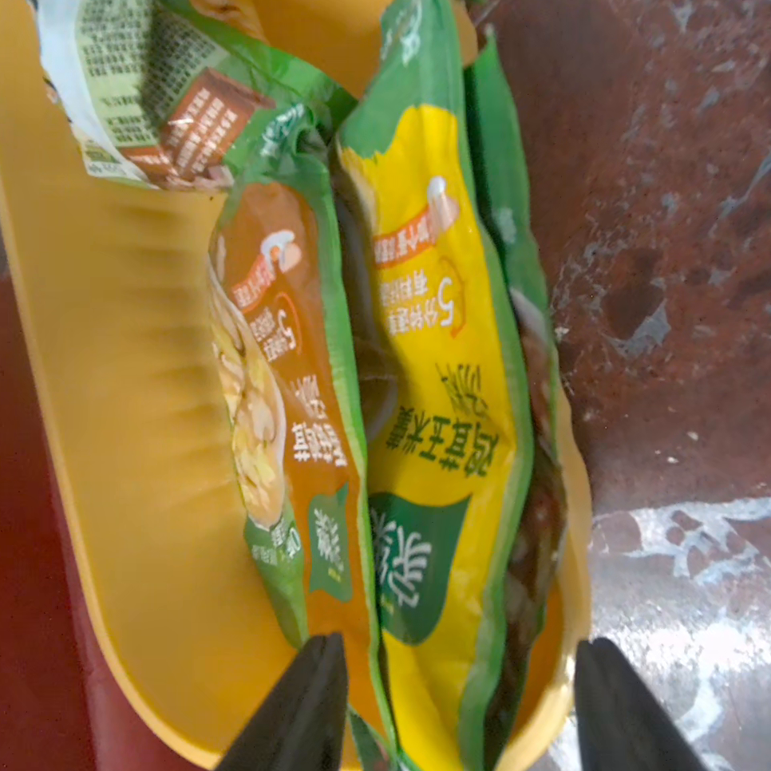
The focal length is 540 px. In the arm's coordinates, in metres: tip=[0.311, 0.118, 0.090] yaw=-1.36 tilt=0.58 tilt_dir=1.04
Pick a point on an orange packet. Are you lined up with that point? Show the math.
Orange packet: at (279, 381)
Where the gripper would land: (469, 643)
Error right in the image ≈ -0.066 m
Error up in the image ≈ 0.039 m
Image right, in the arm's axes = (cos(yaw), sin(yaw)) = (cos(-1.36), sin(-1.36)) = (0.209, -0.978)
Image up, in the arm's axes = (-sin(yaw), cos(yaw)) = (0.978, 0.209)
Move = error right · image right + error up · image up = -0.066 · (0.209, -0.978) + 0.039 · (0.978, 0.209) = (0.024, 0.073) m
New position = tip + move = (0.311, 0.118) + (0.024, 0.073) = (0.335, 0.191) m
Length of the move = √(0.024² + 0.073²) = 0.077 m
Lined up (within 0.02 m)? 0.077 ≥ 0.02, so no
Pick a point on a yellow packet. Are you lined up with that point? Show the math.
Yellow packet: at (435, 365)
Where the gripper would land: (469, 643)
Error right in the image ≈ -0.013 m
Error up in the image ≈ 0.047 m
Image right, in the arm's axes = (cos(yaw), sin(yaw)) = (cos(-1.36), sin(-1.36)) = (0.209, -0.978)
Image up, in the arm's axes = (-sin(yaw), cos(yaw)) = (0.978, 0.209)
Move = error right · image right + error up · image up = -0.013 · (0.209, -0.978) + 0.047 · (0.978, 0.209) = (0.043, 0.023) m
New position = tip + move = (0.311, 0.118) + (0.043, 0.023) = (0.354, 0.141) m
Length of the move = √(0.043² + 0.023²) = 0.049 m
Lined up (within 0.02 m)? 0.049 ≥ 0.02, so no
